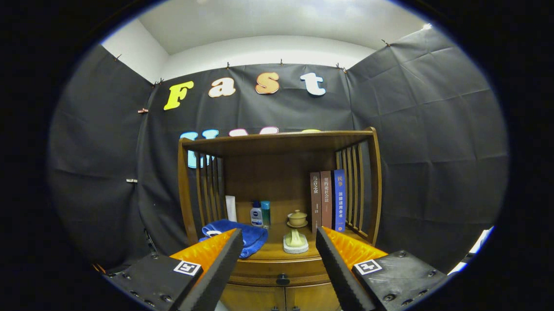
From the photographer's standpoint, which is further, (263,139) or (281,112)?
(281,112)

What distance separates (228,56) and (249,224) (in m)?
1.749

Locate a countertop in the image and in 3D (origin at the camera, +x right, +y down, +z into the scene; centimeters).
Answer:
(277, 252), at (-0.1, 32.6, 38.9)

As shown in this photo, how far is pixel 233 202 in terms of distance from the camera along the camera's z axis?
2.067 ft

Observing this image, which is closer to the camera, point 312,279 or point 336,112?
point 312,279

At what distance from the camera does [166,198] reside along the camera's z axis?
3.292ft

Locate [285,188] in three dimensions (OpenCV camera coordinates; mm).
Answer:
(36, 173, 704)

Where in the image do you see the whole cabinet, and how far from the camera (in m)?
[278,217], 0.685 m

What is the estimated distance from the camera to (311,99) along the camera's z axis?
118.5cm

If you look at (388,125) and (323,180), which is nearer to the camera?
(323,180)

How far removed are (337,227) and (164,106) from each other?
1661 millimetres

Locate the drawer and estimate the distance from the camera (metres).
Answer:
(281,274), 0.321 metres

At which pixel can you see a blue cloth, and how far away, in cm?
[250,237], 41.4 cm

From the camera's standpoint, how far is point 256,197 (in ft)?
2.314

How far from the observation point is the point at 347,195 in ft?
1.765

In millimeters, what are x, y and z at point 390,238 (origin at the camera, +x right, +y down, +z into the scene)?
(730, 596, 677)

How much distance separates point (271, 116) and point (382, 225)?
3.905 feet

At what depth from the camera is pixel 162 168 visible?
1.035 meters

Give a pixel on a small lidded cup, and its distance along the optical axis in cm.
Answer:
(298, 219), 58.4 cm

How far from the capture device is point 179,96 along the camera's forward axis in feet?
3.834

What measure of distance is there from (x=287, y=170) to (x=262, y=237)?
0.359 meters

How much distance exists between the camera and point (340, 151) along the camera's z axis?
0.653 m
